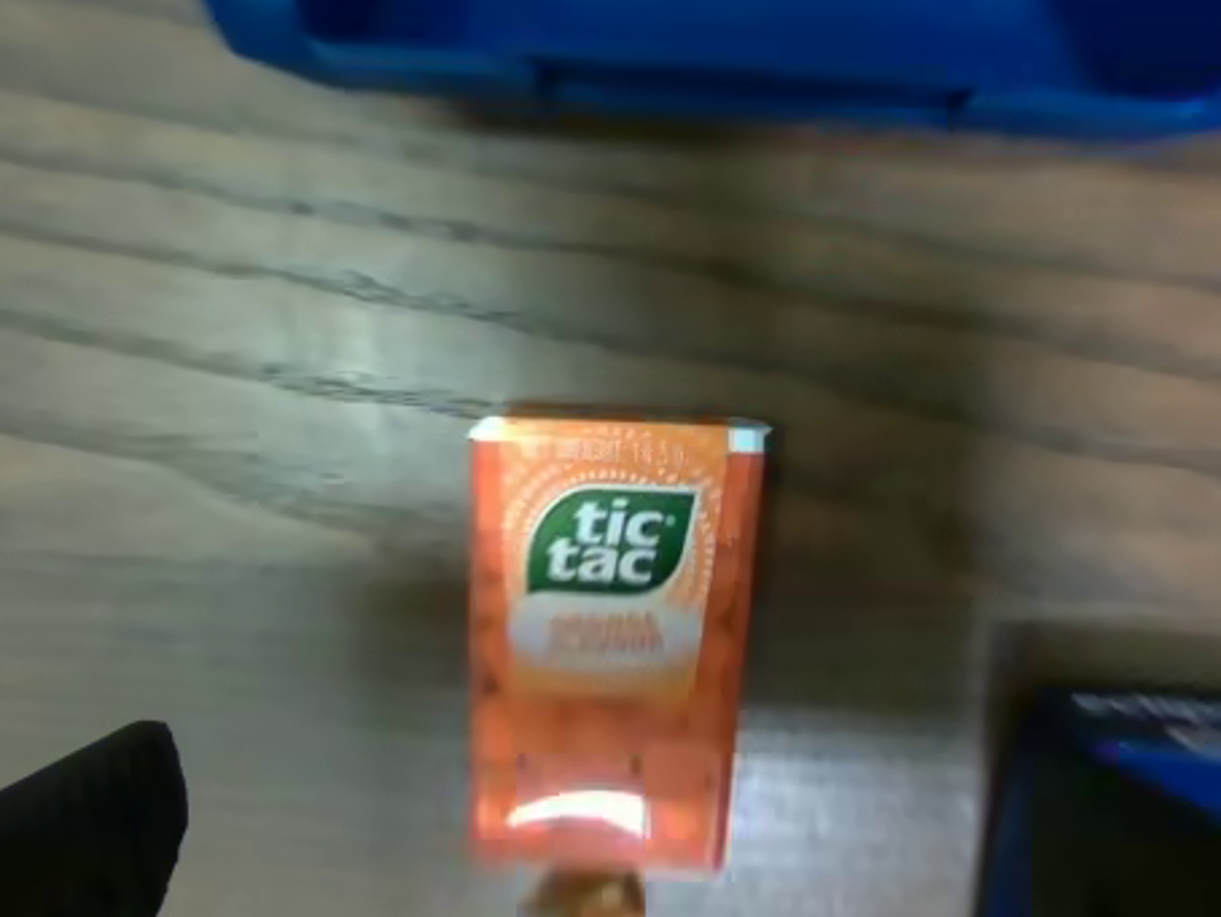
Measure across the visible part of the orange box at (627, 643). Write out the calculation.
Actual span ≈ 3.7 cm
Edge pixels: (471, 639), (743, 646)
Apparent span = √((743 − 471)² + (646 − 639)²) = 272 px
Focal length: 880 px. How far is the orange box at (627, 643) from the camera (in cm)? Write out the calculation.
Distance from the camera = focal length × actual span ÷ apparent span = 880 × 3.7 ÷ 272 = 12.0 cm
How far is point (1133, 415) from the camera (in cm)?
12.5
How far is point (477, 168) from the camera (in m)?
0.121
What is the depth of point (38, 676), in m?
0.133
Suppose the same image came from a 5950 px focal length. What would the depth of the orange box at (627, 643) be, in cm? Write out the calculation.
Distance from the camera = focal length × actual span ÷ apparent span = 5950 × 3.7 ÷ 272 = 80.9 cm
